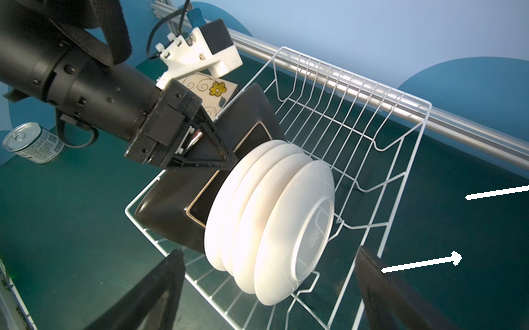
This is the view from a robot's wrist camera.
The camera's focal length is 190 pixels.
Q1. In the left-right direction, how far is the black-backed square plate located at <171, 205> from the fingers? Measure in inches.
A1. Left 3.8 inches.

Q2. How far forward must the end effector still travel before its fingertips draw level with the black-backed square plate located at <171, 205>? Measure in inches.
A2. 3.5 inches.

